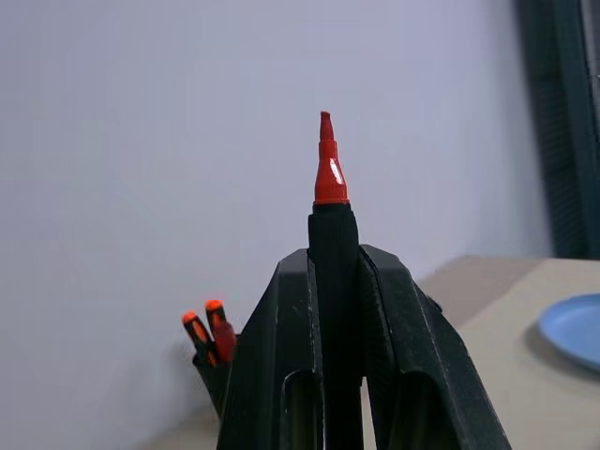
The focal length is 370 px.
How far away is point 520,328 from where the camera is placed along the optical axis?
1.801 ft

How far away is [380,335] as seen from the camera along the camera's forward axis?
66mm

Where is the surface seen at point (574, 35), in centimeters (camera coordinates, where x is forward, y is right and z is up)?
(104.6, 78.5, 55.6)

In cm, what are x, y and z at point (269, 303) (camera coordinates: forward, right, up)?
(7.2, -0.6, -1.5)

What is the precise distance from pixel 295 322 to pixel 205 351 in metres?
0.428

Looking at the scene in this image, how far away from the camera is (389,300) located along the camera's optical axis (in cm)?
7.0

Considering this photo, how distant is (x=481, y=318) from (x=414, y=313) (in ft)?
2.053

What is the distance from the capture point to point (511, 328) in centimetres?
55.6

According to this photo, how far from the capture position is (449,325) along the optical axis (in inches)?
2.68

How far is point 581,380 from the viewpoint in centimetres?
42.0

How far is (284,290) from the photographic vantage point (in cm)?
7.4

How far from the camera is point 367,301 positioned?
77mm

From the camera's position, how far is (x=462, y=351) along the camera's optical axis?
0.064m

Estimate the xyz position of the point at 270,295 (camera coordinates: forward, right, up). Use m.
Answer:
(0.074, -0.006, -0.014)
